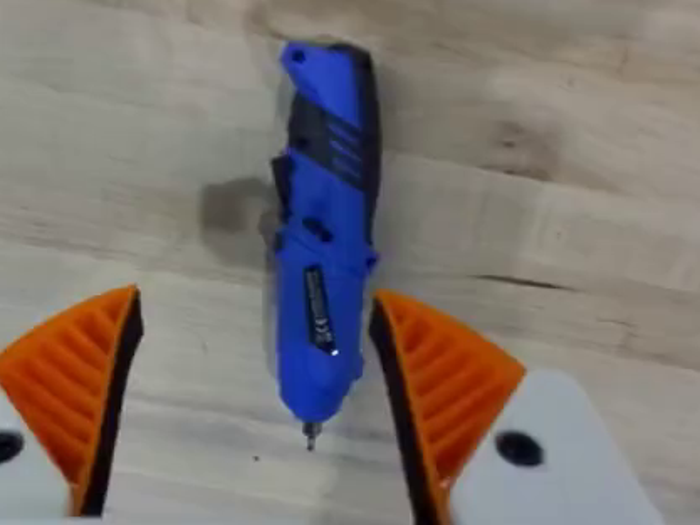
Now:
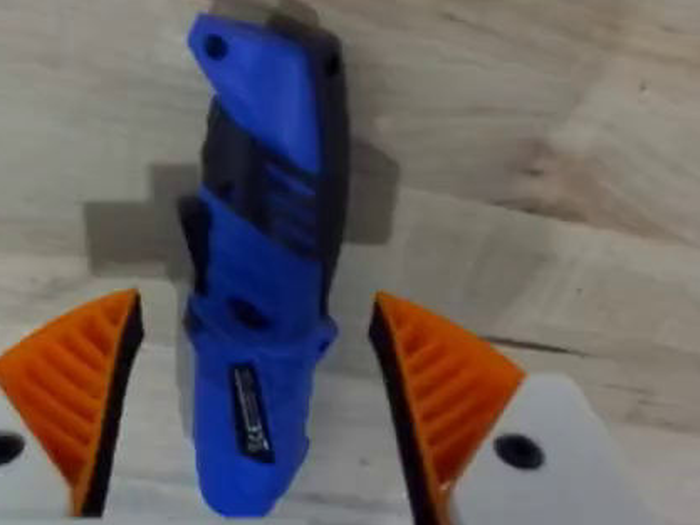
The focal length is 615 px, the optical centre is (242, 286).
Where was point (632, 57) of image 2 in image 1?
[559, 64]
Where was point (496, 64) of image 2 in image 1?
[472, 72]
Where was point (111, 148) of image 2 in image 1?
[229, 137]
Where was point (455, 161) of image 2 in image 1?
[454, 138]
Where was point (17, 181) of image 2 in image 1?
[167, 163]
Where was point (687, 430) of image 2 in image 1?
[674, 363]
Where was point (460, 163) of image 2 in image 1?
[458, 139]
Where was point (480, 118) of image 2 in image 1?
[467, 107]
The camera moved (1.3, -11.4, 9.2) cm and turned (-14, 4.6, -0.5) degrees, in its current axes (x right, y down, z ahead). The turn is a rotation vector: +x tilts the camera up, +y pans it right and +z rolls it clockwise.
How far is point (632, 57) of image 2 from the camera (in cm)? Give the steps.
Same point in image 1: (559, 64)
Lens distortion: small
Corrected for the turn = (559, 64) rotated by (14, -4.6, 0.5) degrees = (537, -110)
Shift in y = -110 − 57 = -167 px
Pixels from centre = -110 − 286 = -396 px
Depth = (focal length × move down − pixels from centre × move ahead) ÷ shift = (615 × (-11.4) − (-396) × 9.2) ÷ (-167) = (-7011 − (-3643.2)) ÷ (-167) = -3367.8 ÷ (-167) = 20.2 cm
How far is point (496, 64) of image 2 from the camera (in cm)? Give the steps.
Same point in image 1: (472, 72)
Lens distortion: small
Corrected for the turn = (472, 72) rotated by (14, -4.6, 0.5) degrees = (445, -105)
Shift in y = -105 − 64 = -169 px
Pixels from centre = -105 − 286 = -391 px
Depth = (focal length × move down − pixels from centre × move ahead) ÷ shift = (615 × (-11.4) − (-391) × 9.2) ÷ (-169) = (-7011 − (-3597.2)) ÷ (-169) = -3413.8 ÷ (-169) = 20.2 cm
